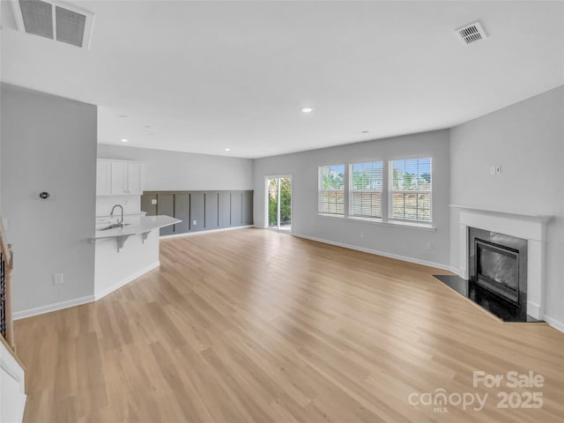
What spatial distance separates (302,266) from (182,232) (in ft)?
15.6

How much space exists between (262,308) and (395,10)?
3089 mm

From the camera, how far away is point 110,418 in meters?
1.59

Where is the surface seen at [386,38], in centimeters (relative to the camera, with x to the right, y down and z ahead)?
(79, -130, 185)

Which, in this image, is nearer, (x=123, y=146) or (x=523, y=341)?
(x=523, y=341)

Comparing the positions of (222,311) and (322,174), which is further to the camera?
(322,174)

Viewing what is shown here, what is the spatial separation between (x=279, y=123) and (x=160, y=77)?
7.08 ft

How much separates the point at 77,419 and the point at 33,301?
2.15 metres

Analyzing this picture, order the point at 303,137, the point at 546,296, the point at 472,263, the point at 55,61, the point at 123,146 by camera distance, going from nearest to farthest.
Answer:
the point at 55,61 → the point at 546,296 → the point at 472,263 → the point at 303,137 → the point at 123,146

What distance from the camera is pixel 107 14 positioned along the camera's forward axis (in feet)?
5.28

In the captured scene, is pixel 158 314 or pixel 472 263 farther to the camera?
pixel 472 263

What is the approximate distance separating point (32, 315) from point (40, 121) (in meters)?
2.30

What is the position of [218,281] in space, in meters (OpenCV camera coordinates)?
(-1.05, 1.15, 4.04)

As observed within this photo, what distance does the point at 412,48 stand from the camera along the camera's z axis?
1.98m

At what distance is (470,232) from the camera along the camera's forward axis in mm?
4121

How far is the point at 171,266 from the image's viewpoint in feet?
15.8

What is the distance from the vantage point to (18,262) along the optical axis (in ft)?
9.30

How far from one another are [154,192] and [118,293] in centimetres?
445

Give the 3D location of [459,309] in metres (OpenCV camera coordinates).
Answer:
(2.24, 1.24, 3.10)

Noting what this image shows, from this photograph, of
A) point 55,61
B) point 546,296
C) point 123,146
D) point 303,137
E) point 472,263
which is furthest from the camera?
point 123,146

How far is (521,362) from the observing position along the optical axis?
2.14 m

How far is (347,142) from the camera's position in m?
6.04

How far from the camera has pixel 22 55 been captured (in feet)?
6.91
